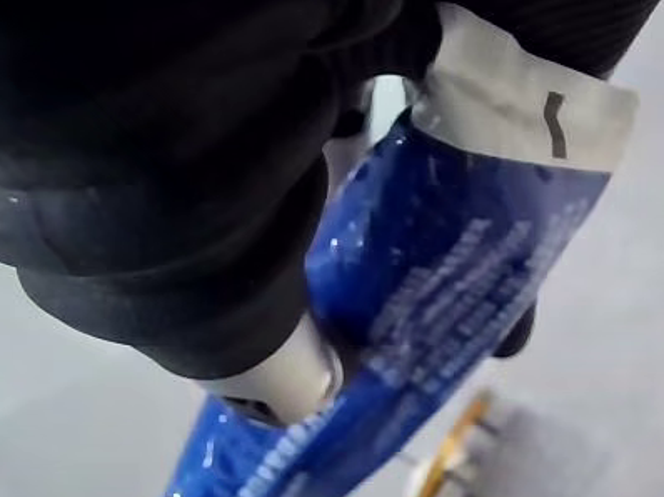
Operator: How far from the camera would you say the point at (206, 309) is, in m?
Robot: The camera is separated from the point at (206, 309) by 0.071 m.
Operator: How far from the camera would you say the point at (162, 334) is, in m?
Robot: The camera is separated from the point at (162, 334) by 0.074 m.
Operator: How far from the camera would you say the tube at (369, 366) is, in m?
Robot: The camera is separated from the tube at (369, 366) by 0.116 m.
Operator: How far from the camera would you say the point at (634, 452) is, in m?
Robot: The camera is separated from the point at (634, 452) by 0.524 m.
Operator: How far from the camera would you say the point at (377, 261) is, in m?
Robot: The camera is separated from the point at (377, 261) by 0.109 m.
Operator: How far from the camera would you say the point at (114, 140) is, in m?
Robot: The camera is separated from the point at (114, 140) by 0.050 m.
